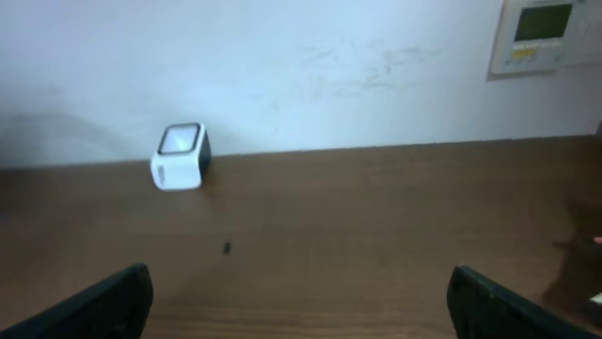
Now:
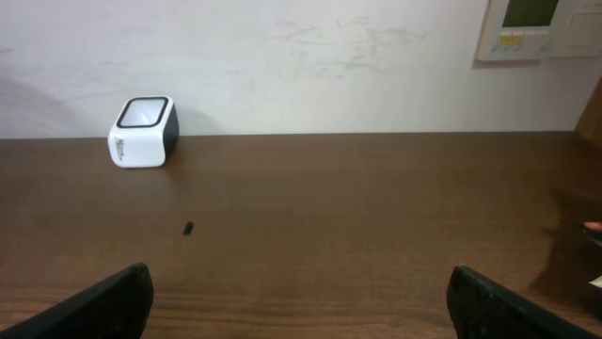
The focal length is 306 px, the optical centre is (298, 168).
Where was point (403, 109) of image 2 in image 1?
[420, 122]
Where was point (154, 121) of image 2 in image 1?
[190, 147]
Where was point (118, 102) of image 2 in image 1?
[156, 128]
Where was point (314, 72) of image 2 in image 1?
[333, 92]
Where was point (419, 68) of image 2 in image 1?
[433, 83]
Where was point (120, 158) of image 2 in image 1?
[162, 183]
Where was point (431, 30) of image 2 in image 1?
[443, 48]
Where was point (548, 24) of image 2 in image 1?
[562, 35]
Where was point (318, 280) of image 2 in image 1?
[343, 294]
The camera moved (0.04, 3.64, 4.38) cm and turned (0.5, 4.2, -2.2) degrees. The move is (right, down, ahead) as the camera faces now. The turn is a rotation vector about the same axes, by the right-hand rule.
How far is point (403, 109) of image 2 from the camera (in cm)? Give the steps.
In image 1: (420, 122)
Lens distortion: small
With the camera's turn undone = (420, 122) rotated by (-0.5, -4.2, 2.2) degrees = (396, 130)
Shift in y = 130 - 109 = 21 px
Pixels from centre = 130 - 168 = -38 px
Depth = (focal length * move down - pixels from centre * move ahead) / shift = (306 * 3.64 - (-38) * 4.38) / 21 = (1113.84 - (-166.44)) / 21 = 1280.28 / 21 = 61.0 cm
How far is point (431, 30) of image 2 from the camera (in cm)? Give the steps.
In image 1: (443, 48)
Lens distortion: small
With the camera's turn undone = (443, 48) rotated by (-0.5, -4.2, 2.2) degrees = (420, 60)
Shift in y = 60 - 30 = 30 px
Pixels from centre = 60 - 168 = -108 px
Depth = (focal length * move down - pixels from centre * move ahead) / shift = (306 * 3.64 - (-108) * 4.38) / 30 = (1113.84 - (-473.04)) / 30 = 1586.88 / 30 = 52.9 cm
